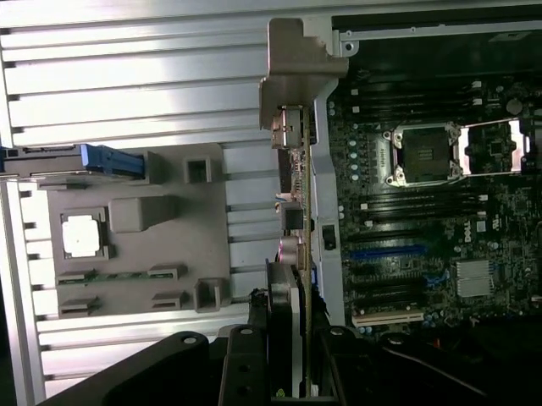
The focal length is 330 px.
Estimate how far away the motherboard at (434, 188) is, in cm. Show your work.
True span ≈ 30.6 cm
Edges: (434, 79), (434, 327)
Apparent span = 327 − 79 = 248 px
Depth = focal length × true span ÷ apparent span = 330 × 30.6 ÷ 248 = 40.7 cm
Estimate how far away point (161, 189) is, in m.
0.415
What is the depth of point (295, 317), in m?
0.125
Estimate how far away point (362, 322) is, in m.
0.406
